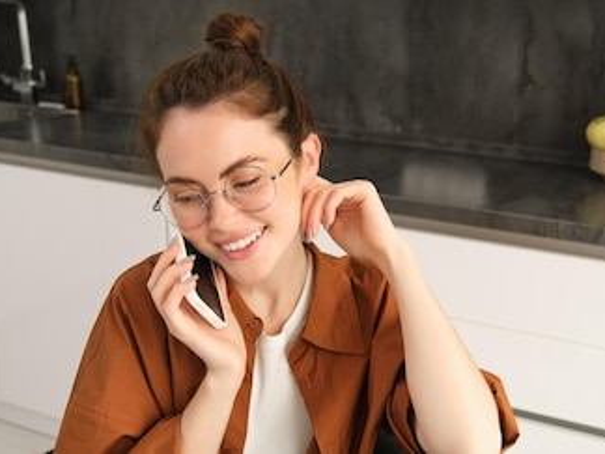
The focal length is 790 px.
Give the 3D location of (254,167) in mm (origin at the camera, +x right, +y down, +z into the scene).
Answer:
(-54, -68, 914)

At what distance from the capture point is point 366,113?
2.18m

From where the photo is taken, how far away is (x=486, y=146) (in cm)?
205

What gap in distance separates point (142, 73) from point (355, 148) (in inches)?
30.7

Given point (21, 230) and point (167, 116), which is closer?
point (167, 116)

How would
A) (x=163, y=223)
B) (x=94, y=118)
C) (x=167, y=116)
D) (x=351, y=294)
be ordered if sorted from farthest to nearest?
(x=94, y=118) → (x=163, y=223) → (x=351, y=294) → (x=167, y=116)

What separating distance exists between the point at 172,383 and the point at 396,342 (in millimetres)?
296

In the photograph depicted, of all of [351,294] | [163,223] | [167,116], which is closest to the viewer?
[167,116]

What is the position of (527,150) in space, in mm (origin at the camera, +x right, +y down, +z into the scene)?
(577, -197, 1997)

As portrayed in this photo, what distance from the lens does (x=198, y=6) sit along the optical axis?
233 cm

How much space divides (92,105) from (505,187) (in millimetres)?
1459

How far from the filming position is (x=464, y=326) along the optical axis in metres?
1.59

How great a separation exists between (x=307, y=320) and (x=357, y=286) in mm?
91

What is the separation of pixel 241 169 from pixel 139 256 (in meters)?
1.09

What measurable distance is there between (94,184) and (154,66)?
0.66 metres

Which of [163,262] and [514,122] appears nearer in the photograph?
[163,262]

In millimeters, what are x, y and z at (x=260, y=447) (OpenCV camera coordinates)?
(-55, 294, 1066)

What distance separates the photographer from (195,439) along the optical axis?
94cm

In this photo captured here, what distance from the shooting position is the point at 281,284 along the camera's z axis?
1080 millimetres

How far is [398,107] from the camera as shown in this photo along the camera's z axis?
6.98 ft

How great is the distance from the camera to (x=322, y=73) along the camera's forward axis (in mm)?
2212

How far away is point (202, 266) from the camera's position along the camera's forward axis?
980 millimetres

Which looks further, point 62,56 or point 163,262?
point 62,56
